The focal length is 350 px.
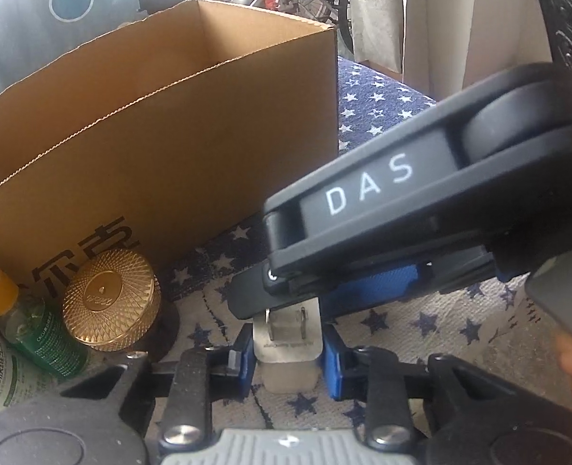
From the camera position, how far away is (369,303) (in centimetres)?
16.2

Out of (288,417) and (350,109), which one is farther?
(350,109)

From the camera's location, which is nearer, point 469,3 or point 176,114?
point 176,114

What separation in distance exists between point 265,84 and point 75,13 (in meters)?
1.722

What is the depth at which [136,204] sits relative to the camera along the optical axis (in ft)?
0.610

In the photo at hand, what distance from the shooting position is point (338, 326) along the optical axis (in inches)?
7.34

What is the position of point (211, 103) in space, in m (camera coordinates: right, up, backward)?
(-0.039, 0.068, -0.174)

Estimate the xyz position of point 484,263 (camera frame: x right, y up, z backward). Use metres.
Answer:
(0.082, -0.012, -0.129)

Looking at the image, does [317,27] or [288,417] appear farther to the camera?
[317,27]

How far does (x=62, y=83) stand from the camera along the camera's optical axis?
283 mm

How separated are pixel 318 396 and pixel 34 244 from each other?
169 mm

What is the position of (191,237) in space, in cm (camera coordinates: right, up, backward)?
(-6.2, -0.3, -22.7)

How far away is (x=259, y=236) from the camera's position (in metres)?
0.237

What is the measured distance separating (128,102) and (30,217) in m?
0.240

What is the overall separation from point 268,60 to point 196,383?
0.537 ft

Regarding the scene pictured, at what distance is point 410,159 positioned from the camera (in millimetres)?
63

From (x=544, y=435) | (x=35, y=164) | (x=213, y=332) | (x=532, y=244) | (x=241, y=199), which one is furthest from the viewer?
(x=241, y=199)

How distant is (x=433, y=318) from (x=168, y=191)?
166 mm

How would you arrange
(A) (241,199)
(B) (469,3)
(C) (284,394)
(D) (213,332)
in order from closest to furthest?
(C) (284,394) → (D) (213,332) → (A) (241,199) → (B) (469,3)

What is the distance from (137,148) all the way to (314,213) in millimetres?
123

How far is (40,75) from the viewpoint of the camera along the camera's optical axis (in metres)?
0.262

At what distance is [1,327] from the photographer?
137mm

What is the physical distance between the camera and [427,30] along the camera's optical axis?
965mm
